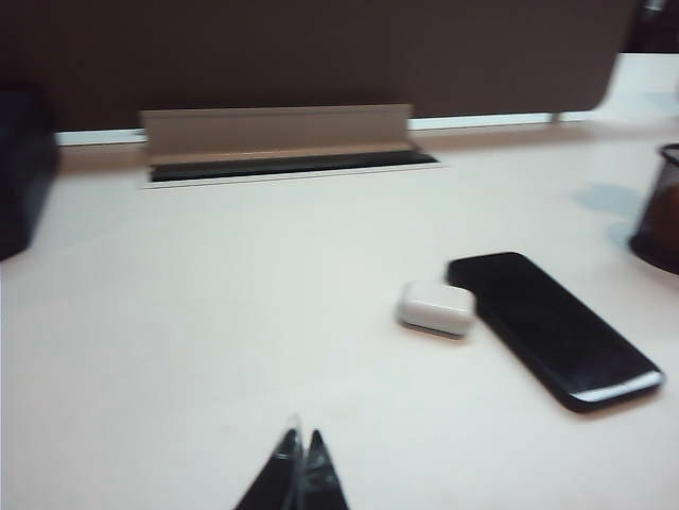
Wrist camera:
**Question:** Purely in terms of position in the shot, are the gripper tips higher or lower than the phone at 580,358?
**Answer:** Lower

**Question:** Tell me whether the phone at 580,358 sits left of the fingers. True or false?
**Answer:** False

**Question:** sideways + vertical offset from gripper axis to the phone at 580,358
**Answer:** Right: 16.3 cm, then down: 13.8 cm

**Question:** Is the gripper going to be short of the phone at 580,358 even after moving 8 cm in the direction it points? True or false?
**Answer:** True

